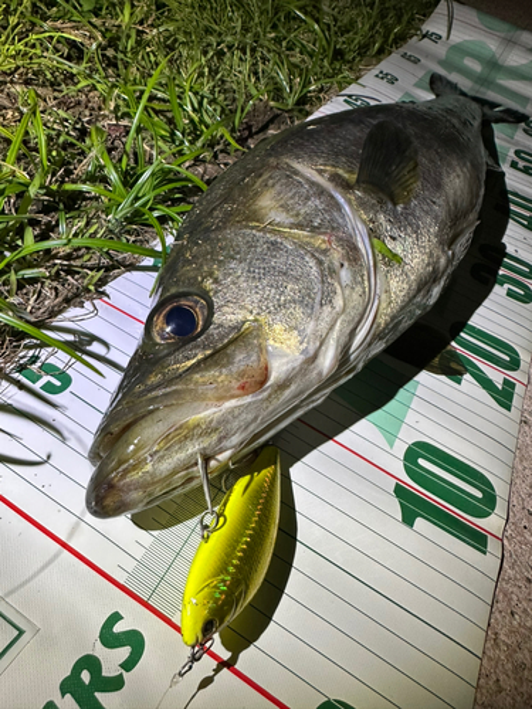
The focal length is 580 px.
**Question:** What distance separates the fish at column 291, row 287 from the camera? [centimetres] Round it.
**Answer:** about 31 cm

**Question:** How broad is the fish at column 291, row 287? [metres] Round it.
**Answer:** about 0.13 m

